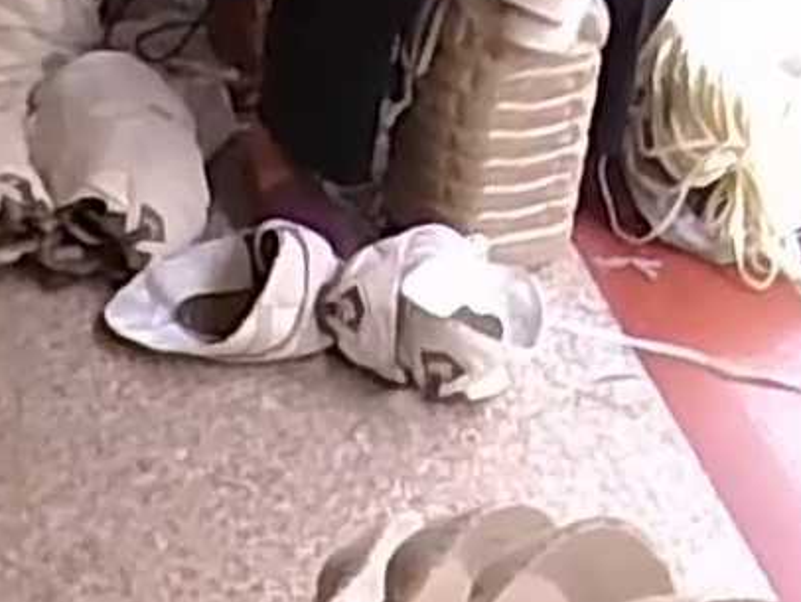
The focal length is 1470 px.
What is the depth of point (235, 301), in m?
1.379
